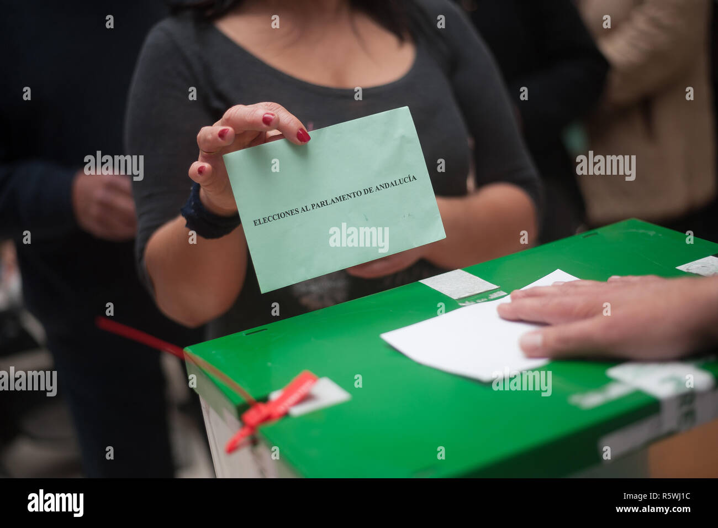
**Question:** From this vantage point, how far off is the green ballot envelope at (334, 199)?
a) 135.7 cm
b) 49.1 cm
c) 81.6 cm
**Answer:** c

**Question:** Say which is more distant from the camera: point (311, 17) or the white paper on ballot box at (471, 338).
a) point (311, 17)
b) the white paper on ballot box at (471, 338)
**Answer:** a

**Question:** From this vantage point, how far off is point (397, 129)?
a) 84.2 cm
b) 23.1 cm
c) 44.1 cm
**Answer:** a

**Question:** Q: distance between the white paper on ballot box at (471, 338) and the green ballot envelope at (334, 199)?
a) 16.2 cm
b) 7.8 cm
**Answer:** a

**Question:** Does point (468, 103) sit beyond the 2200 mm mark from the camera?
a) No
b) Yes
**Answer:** a

